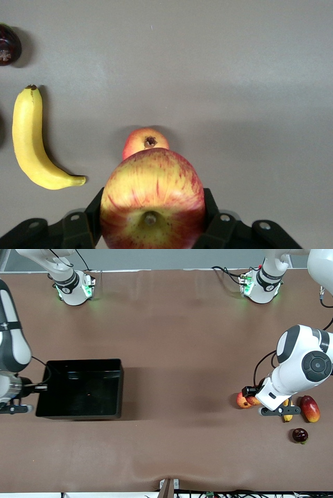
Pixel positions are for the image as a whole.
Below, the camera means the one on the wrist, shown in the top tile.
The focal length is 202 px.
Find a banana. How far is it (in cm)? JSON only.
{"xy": [34, 142], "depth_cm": 33.5}
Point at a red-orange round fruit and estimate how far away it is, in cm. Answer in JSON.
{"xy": [145, 142], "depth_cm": 29.7}
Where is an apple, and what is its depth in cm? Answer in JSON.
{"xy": [151, 200], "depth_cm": 11.3}
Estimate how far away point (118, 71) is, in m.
0.34
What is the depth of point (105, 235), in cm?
12.0
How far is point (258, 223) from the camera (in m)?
0.11
